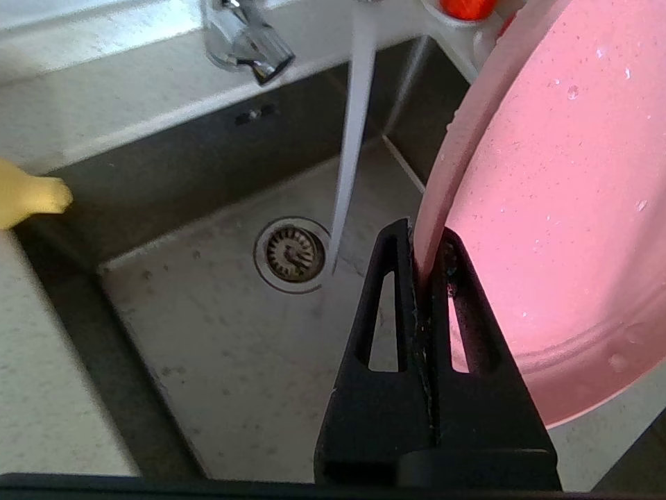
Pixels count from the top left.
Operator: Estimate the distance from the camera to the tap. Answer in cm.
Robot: 37.4 centimeters
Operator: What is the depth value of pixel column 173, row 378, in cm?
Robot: 55.2 centimeters
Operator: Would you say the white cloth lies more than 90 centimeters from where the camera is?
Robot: no white cloth visible
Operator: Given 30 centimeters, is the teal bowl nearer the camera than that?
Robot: teal bowl not found
